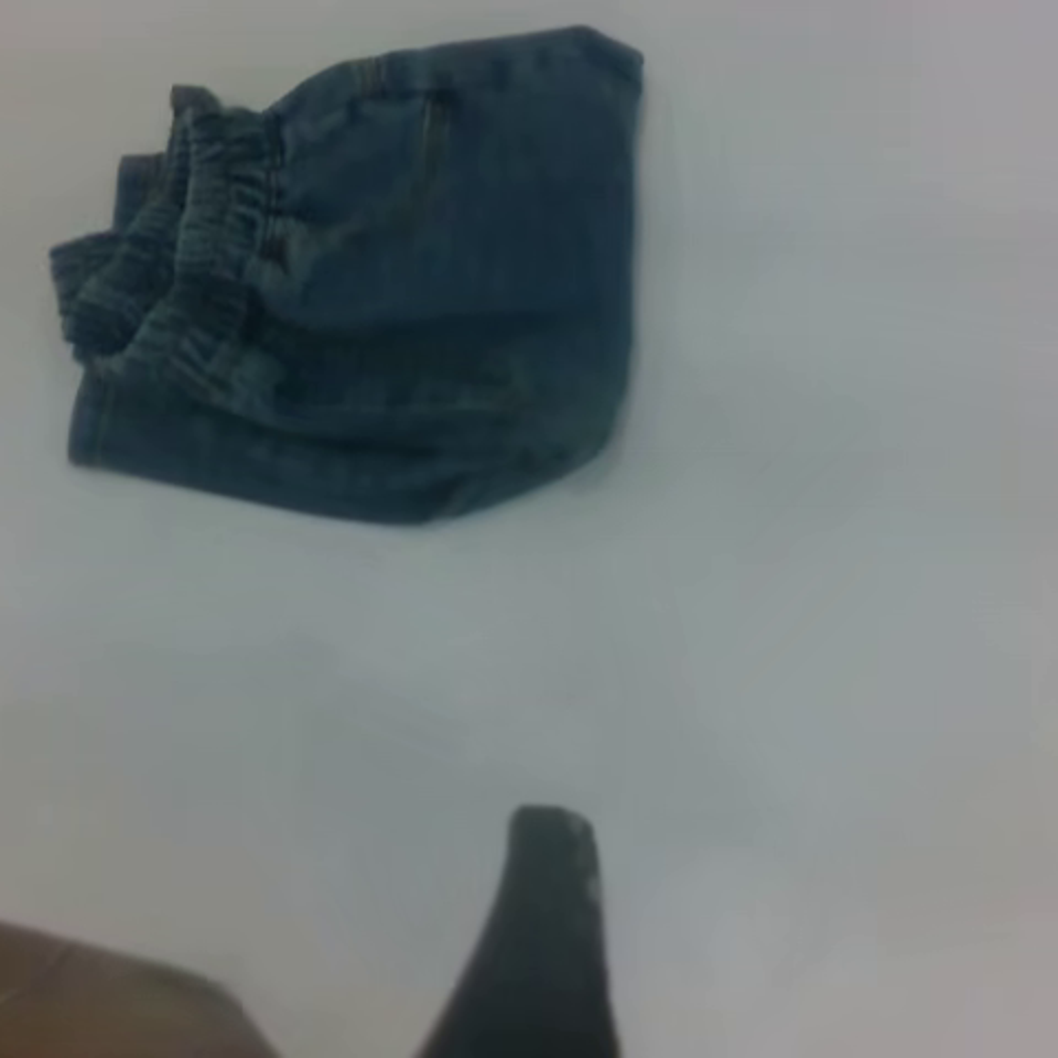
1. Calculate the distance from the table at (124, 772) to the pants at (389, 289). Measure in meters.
0.248
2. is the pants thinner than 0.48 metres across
Yes.
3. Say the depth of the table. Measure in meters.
0.601
